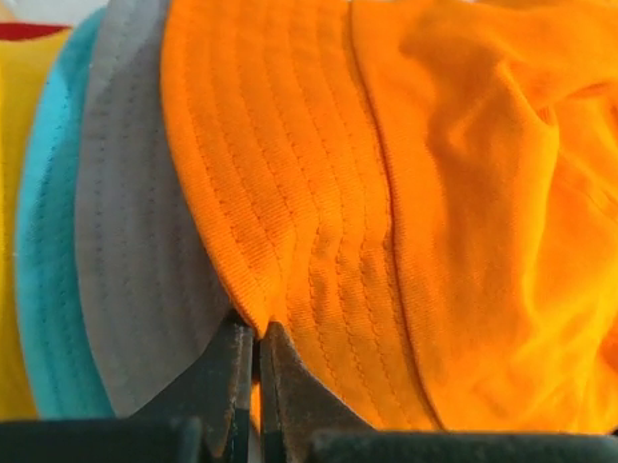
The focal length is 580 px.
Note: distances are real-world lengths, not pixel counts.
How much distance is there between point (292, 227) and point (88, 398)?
0.07m

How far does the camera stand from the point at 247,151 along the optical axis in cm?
13.9

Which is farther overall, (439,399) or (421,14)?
(421,14)

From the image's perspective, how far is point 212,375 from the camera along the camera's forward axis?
0.323ft

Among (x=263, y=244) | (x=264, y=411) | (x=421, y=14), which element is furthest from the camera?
(x=421, y=14)

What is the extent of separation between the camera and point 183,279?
139mm

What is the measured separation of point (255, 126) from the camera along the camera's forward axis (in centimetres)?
14.2

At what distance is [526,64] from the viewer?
16.5 cm

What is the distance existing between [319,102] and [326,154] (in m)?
0.01

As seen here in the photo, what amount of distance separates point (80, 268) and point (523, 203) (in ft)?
0.37

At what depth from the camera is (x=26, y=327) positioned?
13.9cm

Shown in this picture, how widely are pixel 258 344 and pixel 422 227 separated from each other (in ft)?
0.18

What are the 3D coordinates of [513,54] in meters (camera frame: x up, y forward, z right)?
(0.048, 0.164, 0.055)

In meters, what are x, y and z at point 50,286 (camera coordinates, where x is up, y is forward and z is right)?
(-0.014, 0.143, -0.067)

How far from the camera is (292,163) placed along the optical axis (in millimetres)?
140

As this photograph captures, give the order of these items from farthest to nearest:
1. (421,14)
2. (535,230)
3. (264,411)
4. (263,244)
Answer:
(421,14) > (535,230) > (263,244) > (264,411)

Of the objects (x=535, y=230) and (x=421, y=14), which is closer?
(x=535, y=230)

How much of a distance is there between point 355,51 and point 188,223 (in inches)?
2.53

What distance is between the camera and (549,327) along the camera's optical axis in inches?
5.94

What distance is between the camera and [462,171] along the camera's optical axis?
0.507 feet

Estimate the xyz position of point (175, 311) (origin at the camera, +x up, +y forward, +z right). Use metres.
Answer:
(-0.020, 0.137, -0.033)

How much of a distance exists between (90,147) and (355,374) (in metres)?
0.09
